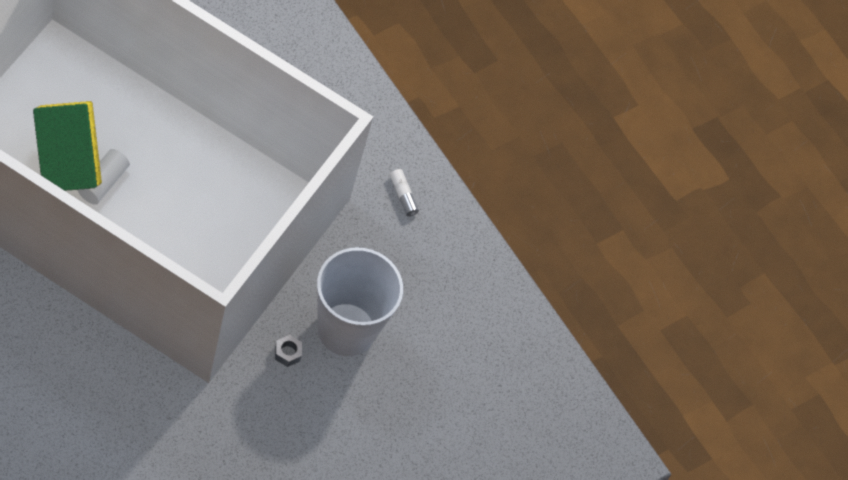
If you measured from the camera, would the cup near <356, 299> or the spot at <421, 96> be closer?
The cup near <356, 299>
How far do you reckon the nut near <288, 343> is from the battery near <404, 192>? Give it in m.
0.21 m
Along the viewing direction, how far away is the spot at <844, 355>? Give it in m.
3.83 m
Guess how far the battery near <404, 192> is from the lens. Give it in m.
2.77 m
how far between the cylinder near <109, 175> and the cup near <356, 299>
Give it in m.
0.28 m
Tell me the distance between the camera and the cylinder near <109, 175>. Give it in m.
2.71 m
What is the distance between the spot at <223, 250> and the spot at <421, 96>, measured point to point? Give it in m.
1.25 m
